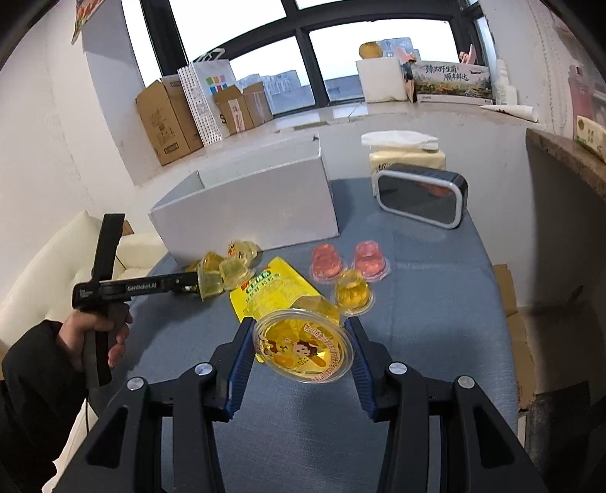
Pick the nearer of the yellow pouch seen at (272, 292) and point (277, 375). Point (277, 375).
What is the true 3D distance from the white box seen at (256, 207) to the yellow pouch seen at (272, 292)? 12.2 cm.
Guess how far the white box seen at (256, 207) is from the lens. 31.3 cm.
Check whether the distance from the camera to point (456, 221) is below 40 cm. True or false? True.
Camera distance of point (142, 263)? 100.9 cm.
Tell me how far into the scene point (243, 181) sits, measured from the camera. 29.0 cm.
